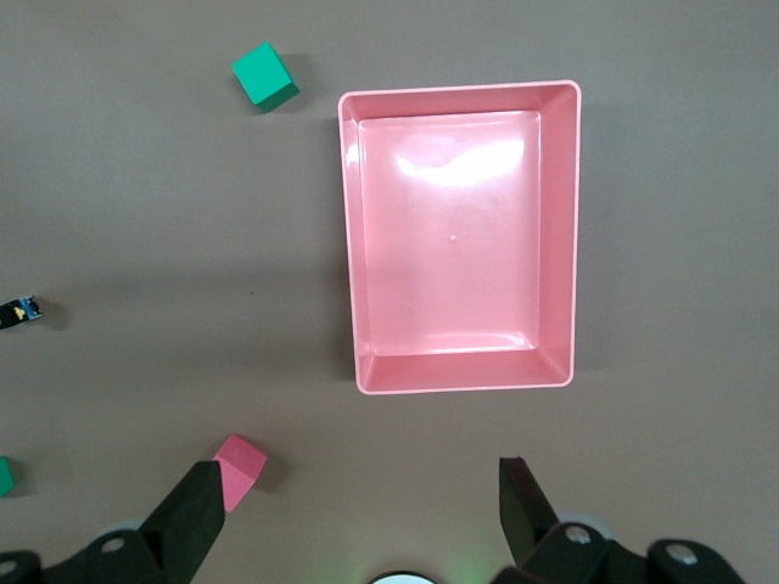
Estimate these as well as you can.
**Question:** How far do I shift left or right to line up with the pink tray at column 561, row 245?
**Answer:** right by 8.0 inches

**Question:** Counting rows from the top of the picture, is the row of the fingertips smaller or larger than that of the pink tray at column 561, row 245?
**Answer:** larger

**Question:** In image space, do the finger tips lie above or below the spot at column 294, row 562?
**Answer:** above

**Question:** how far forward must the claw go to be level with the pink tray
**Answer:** approx. 14.7 inches

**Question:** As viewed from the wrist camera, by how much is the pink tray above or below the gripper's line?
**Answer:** up by 2.8 inches

